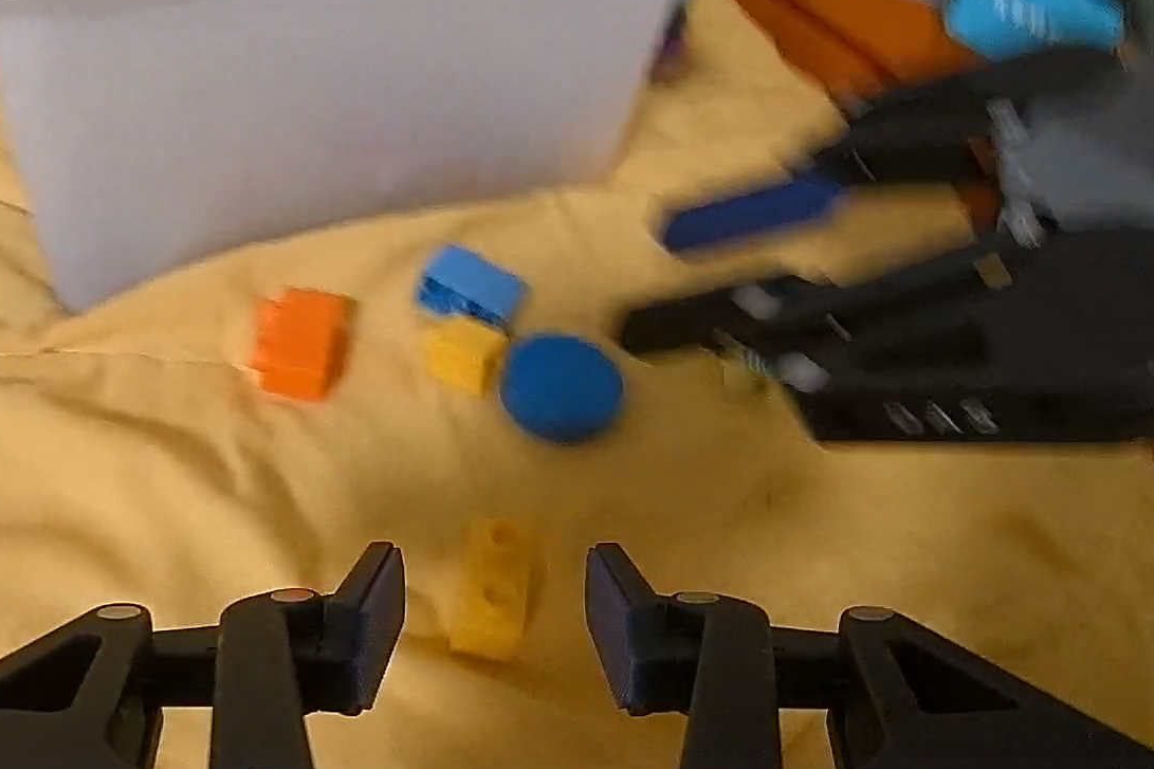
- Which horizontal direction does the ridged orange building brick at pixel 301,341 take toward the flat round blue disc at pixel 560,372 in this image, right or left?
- right
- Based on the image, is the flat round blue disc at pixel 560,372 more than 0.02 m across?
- yes
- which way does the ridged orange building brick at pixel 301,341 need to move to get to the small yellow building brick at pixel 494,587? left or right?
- right
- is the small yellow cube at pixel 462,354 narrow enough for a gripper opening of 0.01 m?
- no
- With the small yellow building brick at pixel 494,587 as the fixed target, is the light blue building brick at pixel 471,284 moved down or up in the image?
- down
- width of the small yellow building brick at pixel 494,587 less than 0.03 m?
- yes
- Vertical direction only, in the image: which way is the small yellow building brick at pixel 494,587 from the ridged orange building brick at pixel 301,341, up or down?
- down
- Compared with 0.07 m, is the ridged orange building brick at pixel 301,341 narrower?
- yes
